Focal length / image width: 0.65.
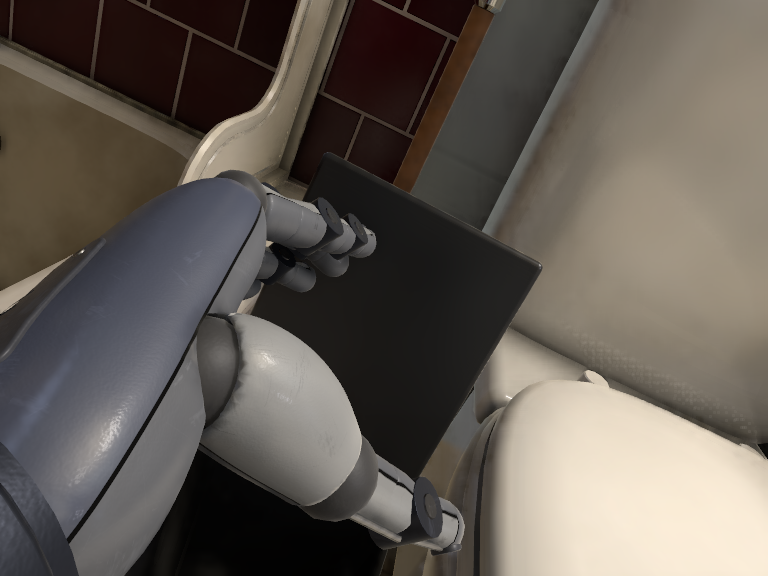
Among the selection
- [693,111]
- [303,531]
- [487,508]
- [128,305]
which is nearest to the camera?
[128,305]

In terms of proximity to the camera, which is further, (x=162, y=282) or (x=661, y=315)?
(x=661, y=315)

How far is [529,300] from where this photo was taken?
0.48 meters

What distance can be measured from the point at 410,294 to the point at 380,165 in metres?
0.36

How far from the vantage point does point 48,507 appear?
6.3cm

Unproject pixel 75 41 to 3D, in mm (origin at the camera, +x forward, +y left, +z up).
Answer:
(624, 381, 305)

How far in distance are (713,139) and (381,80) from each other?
343 millimetres

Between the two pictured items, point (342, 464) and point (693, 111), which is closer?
point (342, 464)

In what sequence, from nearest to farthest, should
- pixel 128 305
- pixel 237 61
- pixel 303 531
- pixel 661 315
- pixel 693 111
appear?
pixel 128 305, pixel 303 531, pixel 693 111, pixel 661 315, pixel 237 61

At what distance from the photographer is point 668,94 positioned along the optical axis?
0.38 metres

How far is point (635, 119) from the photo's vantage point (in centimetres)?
39.7

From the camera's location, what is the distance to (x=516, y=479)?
0.26 m

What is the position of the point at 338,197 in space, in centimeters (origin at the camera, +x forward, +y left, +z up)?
(29.7, 2.7, 5.3)

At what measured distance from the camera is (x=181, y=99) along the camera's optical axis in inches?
24.83

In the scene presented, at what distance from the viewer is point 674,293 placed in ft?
1.46

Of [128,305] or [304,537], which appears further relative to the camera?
[304,537]

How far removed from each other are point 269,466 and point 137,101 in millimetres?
671

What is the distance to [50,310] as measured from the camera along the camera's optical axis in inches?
3.30

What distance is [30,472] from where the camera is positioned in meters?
0.06

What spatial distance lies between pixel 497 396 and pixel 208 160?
0.31m

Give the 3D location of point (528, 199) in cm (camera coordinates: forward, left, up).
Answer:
(45.6, -13.1, 8.0)

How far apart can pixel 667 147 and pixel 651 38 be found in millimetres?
82

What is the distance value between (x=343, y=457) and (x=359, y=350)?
19.8 cm
